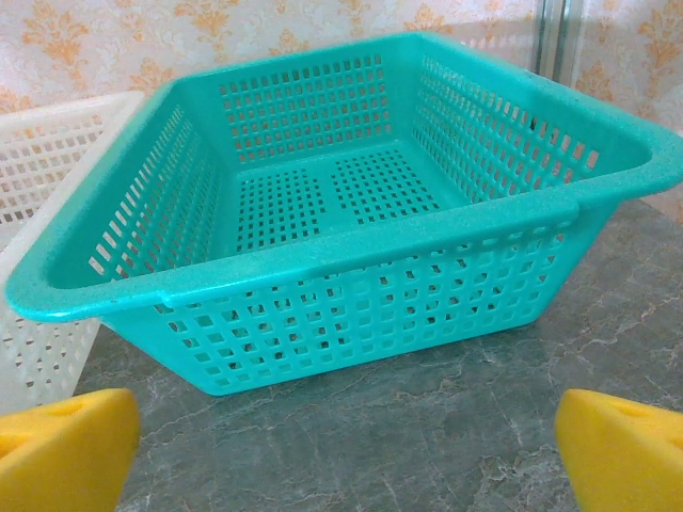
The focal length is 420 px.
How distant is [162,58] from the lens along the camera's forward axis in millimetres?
414

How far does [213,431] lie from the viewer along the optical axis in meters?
0.208

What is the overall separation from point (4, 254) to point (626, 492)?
8.33 inches

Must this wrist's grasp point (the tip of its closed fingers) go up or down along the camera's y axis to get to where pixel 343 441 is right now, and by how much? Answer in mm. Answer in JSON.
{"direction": "down", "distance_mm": 53}

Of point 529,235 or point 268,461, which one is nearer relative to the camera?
point 529,235

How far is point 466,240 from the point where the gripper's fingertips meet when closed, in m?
0.071

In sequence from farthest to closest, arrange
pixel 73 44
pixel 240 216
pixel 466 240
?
pixel 73 44 > pixel 240 216 > pixel 466 240

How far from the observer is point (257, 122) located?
42.7 centimetres

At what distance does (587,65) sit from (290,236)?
1.169ft

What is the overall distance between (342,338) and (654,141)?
155mm

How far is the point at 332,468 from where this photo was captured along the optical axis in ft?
0.606

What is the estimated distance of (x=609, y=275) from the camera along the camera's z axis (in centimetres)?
25.5

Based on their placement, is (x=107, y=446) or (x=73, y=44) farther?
(x=73, y=44)

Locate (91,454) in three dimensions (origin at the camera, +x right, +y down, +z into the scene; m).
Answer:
(-0.048, 0.038, 0.078)

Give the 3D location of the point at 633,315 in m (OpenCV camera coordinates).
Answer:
(0.159, 0.035, 0.228)

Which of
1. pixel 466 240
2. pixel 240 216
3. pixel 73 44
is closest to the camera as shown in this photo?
pixel 466 240

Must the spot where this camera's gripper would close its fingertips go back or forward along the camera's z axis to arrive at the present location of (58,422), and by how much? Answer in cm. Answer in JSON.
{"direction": "back", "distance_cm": 2.0}

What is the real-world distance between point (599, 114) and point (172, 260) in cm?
23.9

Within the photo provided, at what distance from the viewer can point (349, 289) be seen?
0.163 meters

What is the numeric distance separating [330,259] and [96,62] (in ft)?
1.349

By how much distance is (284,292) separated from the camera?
0.510 ft

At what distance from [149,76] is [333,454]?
1.335 ft

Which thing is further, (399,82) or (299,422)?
(399,82)

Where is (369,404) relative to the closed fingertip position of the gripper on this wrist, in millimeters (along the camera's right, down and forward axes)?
(12, 41, 114)

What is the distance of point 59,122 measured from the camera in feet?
1.258

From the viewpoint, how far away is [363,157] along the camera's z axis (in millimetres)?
436

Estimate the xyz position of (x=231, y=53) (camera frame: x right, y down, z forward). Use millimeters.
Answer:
(-117, -202, 422)
